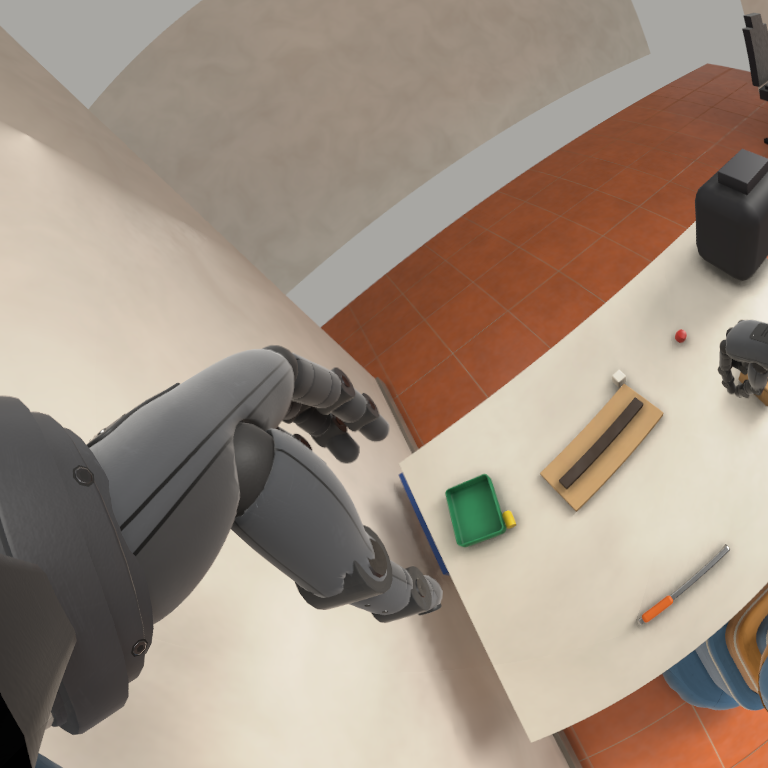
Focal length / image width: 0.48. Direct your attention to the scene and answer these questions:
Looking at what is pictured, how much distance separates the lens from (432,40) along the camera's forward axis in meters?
2.512

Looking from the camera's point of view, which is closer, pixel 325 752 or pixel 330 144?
pixel 325 752

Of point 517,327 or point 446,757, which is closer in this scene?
point 446,757

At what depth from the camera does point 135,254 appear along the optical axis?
0.697 m

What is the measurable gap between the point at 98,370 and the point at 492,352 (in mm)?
1764

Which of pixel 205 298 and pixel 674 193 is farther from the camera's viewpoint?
pixel 674 193

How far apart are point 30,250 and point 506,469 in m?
1.001

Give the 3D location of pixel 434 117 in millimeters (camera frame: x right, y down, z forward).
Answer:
(523, -2760, 3089)

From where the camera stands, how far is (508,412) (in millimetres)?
792

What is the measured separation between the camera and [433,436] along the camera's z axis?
1814 millimetres

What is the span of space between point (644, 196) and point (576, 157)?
2.946 feet

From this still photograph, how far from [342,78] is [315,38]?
0.505 m

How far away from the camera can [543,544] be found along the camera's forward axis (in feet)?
1.953

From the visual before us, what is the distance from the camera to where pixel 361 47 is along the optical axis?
2.433m

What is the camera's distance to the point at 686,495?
1.561 ft

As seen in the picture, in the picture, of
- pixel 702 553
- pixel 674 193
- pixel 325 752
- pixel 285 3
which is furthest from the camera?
pixel 285 3

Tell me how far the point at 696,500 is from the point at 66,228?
129.8 centimetres

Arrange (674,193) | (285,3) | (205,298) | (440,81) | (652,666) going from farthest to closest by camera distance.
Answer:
1. (440,81)
2. (285,3)
3. (674,193)
4. (205,298)
5. (652,666)

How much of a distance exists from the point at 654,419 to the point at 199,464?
2.475ft

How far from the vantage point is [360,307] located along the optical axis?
9.329 feet

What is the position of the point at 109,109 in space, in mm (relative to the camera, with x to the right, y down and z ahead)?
(-2508, -2508, 2006)

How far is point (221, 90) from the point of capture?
233.7 centimetres

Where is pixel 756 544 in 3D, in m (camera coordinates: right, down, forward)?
(0.628, 0.270, 0.345)
